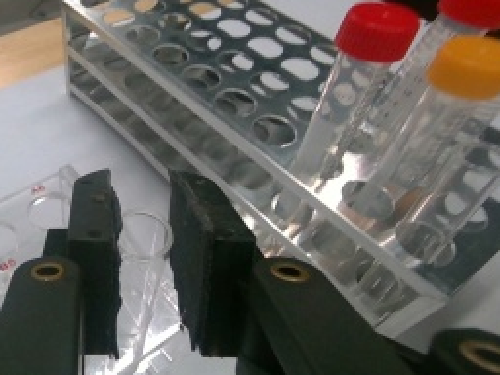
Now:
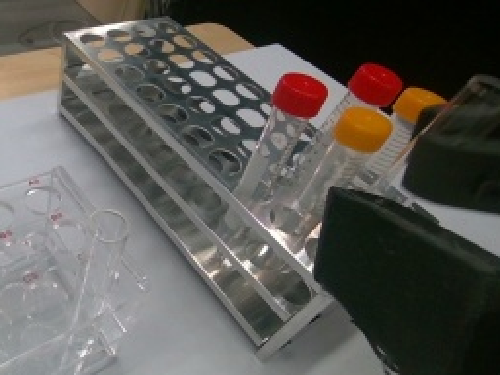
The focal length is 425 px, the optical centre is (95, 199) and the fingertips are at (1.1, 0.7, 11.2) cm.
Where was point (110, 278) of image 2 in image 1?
[149, 306]
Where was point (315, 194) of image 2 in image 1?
[401, 160]
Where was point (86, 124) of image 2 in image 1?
[102, 100]
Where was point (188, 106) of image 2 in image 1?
[219, 64]
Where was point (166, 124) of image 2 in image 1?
[194, 91]
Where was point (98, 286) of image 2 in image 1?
[135, 318]
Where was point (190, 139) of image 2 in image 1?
[226, 106]
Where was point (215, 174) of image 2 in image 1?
[263, 149]
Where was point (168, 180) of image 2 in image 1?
[204, 159]
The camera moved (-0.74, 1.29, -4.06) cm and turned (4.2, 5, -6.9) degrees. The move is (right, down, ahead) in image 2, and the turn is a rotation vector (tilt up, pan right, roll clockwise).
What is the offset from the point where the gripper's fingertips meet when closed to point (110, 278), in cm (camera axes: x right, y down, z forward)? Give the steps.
Match in image 1: (149, 306)
Lens distortion: small
Without the rotation = (149, 306) rotated by (-4.2, -5, 6.9) degrees = (97, 343)
Shift in y = 343 - 278 = 65 px
Pixels from centre = 343 - 199 = 144 px
Depth = (focal length * move down - pixels from centre * move ahead) / shift = (425 * 1.29 - 144 * (-4.06)) / 65 = (548.25 - (-584.64)) / 65 = 1132.89 / 65 = 17.4 cm
Right of the camera = (x - centre x) * depth / focal length = (110 - 95) * 17.4 / 425 = 0.6 cm
Down from the camera = (y - centre y) * depth / focal length = (278 - 199) * 17.4 / 425 = 3.2 cm
From the fingertips = (right, down, depth) - fingertips = (0.6, 3.2, 17.4) - (1.1, 0.7, 11.2) = (-0.5, 2.5, 6.2) cm
Between the fingers? no
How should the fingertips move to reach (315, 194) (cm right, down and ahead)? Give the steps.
Match in image 1: (401, 160)
Lens distortion: small
Without the rotation = (401, 160) rotated by (-4.2, -5, 6.9) degrees = (348, 225)
Shift in x = 348 - 315 = 33 px
Pixels from centre = 348 - 95 = 253 px
Depth = (focal length * move right - pixels from centre * move ahead) / shift = (425 * (-0.74) - 253 * (-4.06)) / 33 = (-314.5 - (-1027.18)) / 33 = 712.68 / 33 = 21.6 cm
Right of the camera = (x - centre x) * depth / focal length = (315 - 95) * 21.6 / 425 = 11.2 cm
Down from the camera = (y - centre y) * depth / focal length = (194 - 199) * 21.6 / 425 = -0.3 cm
From the fingertips = (right, down, depth) - fingertips = (11.2, -0.3, 21.6) - (1.1, 0.7, 11.2) = (10.1, -1.0, 10.4) cm
Between the fingers? no
